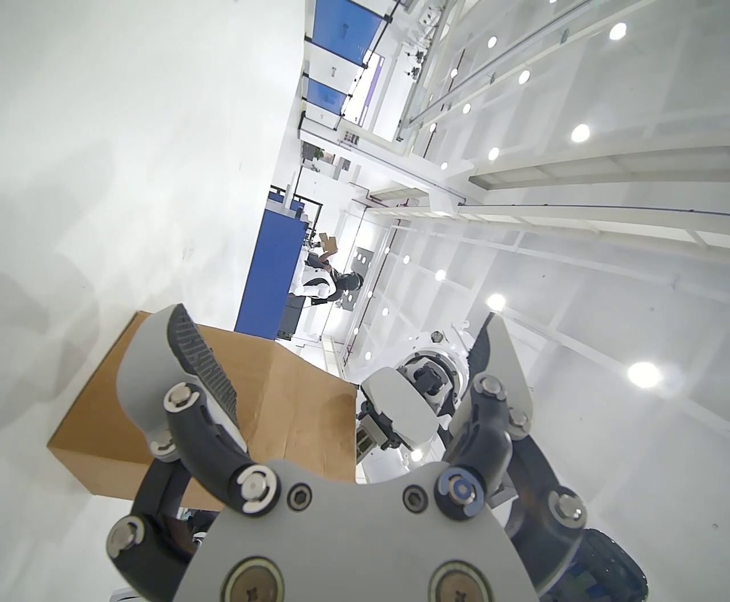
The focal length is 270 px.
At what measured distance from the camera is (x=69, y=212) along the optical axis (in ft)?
0.279

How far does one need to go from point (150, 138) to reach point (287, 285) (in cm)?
108.4

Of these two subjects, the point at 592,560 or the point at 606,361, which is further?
the point at 606,361

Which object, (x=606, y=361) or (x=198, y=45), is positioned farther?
(x=606, y=361)

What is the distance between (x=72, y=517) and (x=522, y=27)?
25.500ft

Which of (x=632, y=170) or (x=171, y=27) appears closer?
(x=171, y=27)

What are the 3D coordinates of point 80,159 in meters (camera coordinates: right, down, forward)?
(-0.091, -0.049, 0.083)

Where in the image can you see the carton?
[285, 399]

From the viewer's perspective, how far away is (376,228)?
9287 millimetres

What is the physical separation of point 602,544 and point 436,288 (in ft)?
27.427

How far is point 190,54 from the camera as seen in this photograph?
125mm

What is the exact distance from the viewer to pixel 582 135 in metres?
4.816

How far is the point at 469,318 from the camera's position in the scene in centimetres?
826.2

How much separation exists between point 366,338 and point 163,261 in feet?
32.449

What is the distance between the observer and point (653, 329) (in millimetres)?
5040

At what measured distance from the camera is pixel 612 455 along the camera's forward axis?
16.949 feet

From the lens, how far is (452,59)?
6.611 m

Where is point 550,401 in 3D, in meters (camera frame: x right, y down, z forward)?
(4.910, 2.325, 6.664)
